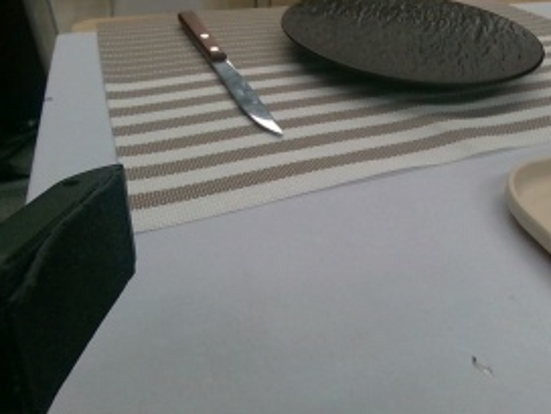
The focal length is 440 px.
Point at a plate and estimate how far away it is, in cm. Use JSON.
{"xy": [412, 37], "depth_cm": 38.3}
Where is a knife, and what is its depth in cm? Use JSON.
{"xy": [229, 76], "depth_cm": 30.9}
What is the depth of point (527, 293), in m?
0.18
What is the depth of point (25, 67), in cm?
126.9
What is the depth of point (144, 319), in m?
0.16
